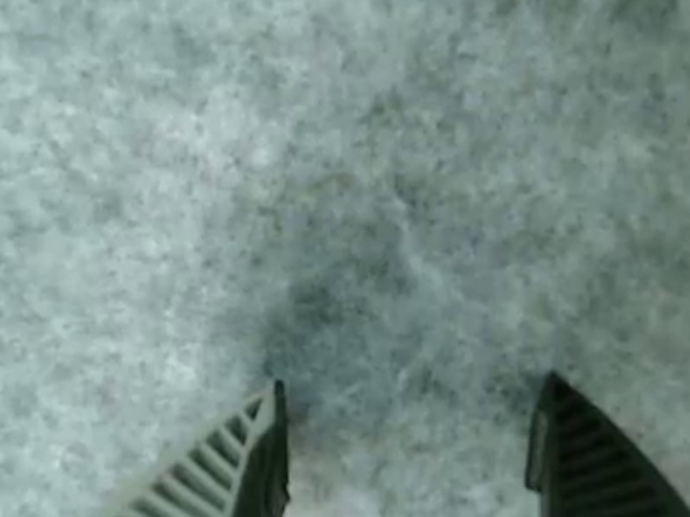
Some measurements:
Q1. Determine whether pixel [68, 278] is positioned at a distance of less than 5.7cm from the camera. (yes/no)
A1. no

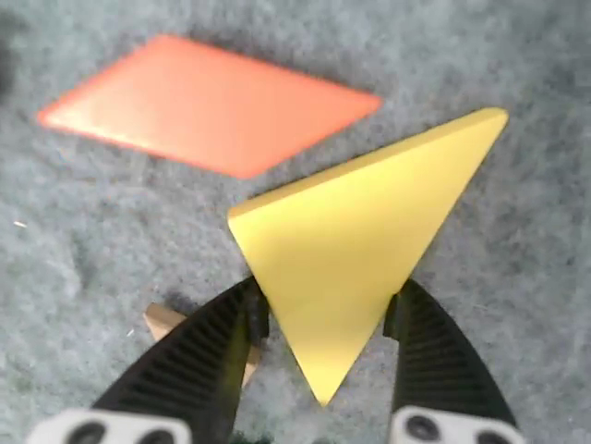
Q2. Determine whether the orange parallelogram near [209, 116] is positioned at a distance of less than 20cm from the camera. (yes/no)
A2. yes

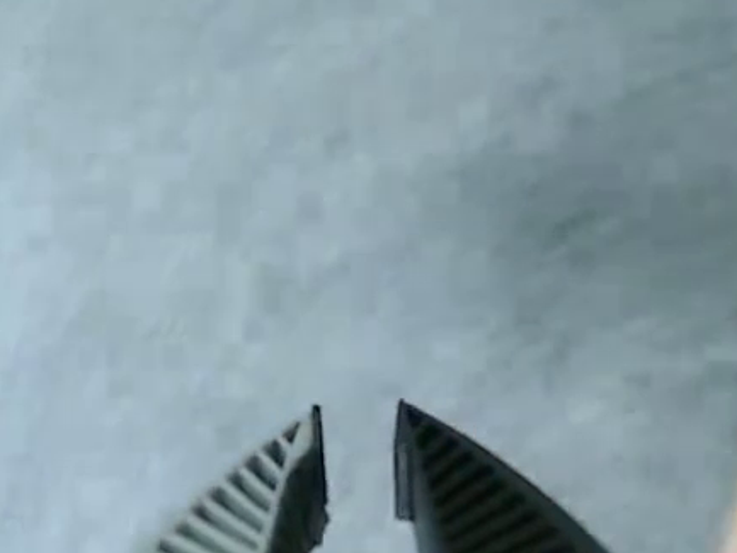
Q3. Determine whether pixel [290, 259] is positioned at a distance of less than 40cm from the camera. (yes/no)
A3. yes

